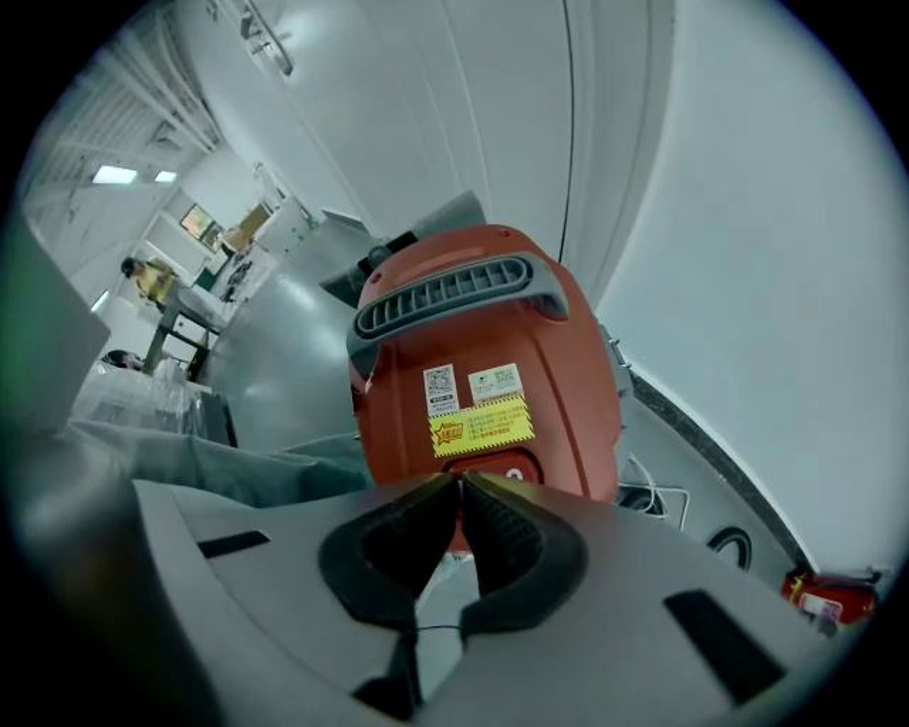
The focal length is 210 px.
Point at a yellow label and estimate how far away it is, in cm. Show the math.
Location: (480, 422)
Edge pixels: (432, 438), (529, 415)
Size in the image = √((529 - 432)² + (438 - 415)²) = 100 px
Real size ≈ 6.0 cm
Distance = focal length × real size / size in the image = 210 × 6.0 / 100 = 12.6 cm
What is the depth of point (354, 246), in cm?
125.0
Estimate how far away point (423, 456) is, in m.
0.125
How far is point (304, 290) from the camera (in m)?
1.264
